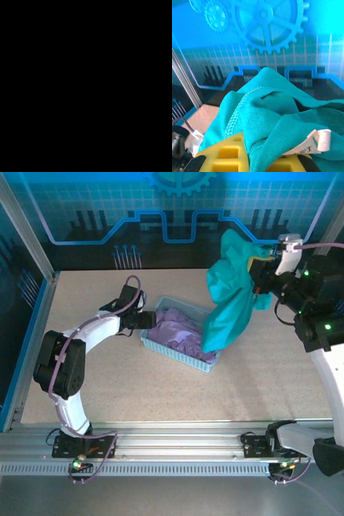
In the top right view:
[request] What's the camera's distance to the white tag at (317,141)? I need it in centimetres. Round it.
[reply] ~6cm
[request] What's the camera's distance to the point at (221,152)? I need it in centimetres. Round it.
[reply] ~7cm
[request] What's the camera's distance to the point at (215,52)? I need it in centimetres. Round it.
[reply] ~67cm
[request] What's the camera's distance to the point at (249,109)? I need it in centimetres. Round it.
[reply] ~8cm
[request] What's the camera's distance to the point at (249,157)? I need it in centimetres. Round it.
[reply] ~6cm
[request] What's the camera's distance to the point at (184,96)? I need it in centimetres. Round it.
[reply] ~91cm
